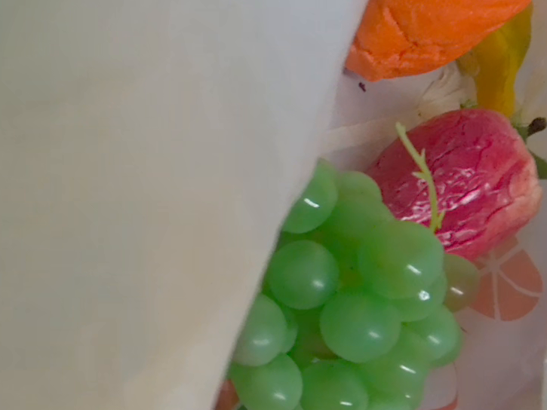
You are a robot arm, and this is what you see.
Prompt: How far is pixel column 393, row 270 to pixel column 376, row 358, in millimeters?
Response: 22 mm

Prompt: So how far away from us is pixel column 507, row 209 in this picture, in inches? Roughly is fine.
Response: 8 in

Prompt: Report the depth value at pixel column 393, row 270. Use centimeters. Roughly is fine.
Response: 14 cm

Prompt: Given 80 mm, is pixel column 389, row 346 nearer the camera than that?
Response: no

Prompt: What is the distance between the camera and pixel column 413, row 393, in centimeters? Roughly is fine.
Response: 15 cm

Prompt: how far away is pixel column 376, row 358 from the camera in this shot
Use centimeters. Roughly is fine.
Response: 14 cm

